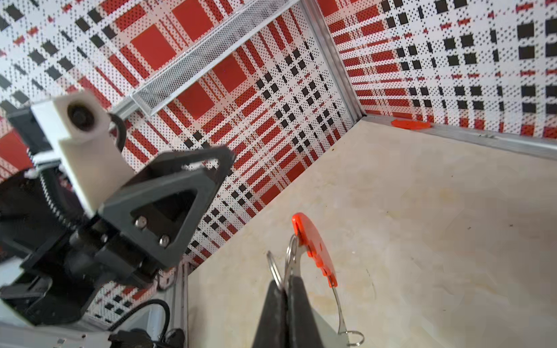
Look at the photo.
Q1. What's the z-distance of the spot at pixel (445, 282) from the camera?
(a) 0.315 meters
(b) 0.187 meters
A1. a

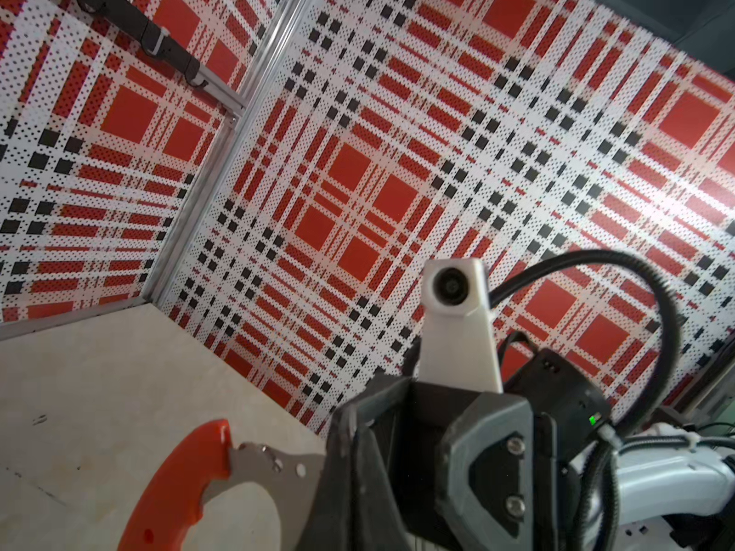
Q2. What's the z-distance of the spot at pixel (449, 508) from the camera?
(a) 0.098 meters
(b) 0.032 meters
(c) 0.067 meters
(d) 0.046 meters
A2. a

